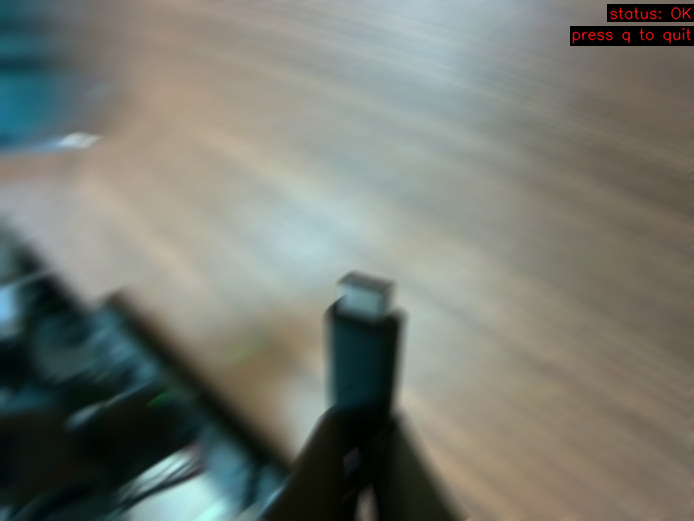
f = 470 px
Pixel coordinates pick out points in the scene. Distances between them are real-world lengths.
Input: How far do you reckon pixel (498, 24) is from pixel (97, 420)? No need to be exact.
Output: ~15 inches
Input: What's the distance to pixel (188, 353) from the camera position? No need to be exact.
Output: ~16 inches
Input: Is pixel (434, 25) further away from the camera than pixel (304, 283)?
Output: no
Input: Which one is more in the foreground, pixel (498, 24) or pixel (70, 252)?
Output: pixel (498, 24)
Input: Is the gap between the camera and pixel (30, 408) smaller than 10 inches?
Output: no
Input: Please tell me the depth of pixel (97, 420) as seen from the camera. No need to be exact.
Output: ~14 inches
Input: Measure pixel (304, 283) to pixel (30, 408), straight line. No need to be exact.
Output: ~9 inches
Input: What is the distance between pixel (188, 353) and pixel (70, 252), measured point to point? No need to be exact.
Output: ~8 inches
